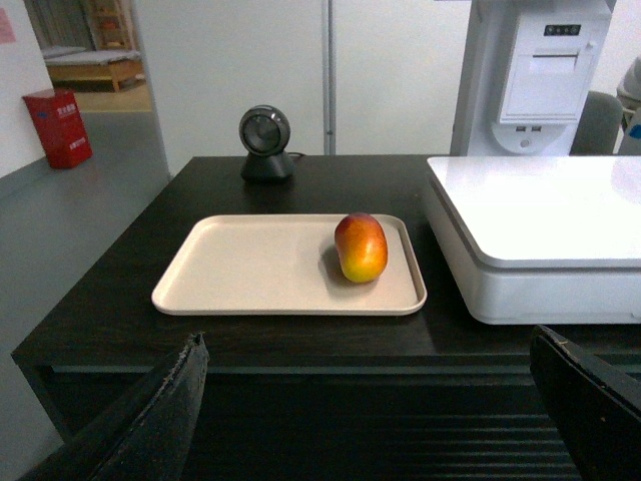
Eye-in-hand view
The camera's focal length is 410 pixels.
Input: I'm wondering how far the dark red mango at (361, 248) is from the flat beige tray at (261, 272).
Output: My estimate is 129 mm.
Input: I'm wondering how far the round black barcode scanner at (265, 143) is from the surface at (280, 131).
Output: My estimate is 37 mm.
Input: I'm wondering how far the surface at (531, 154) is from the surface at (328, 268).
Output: My estimate is 413 mm.
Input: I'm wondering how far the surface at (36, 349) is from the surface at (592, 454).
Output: My estimate is 465 mm.
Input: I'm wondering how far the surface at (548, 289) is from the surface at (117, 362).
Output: My estimate is 415 mm.
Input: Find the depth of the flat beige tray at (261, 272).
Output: 493 mm, roughly.
